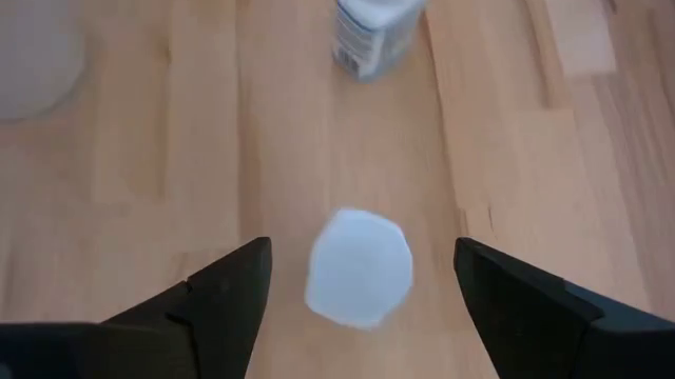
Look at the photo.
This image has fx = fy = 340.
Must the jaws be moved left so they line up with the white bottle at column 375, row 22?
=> no
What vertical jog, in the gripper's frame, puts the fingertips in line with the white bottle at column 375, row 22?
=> Move the gripper 7.7 cm up.
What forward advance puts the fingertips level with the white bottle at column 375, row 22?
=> 10.7 cm more.
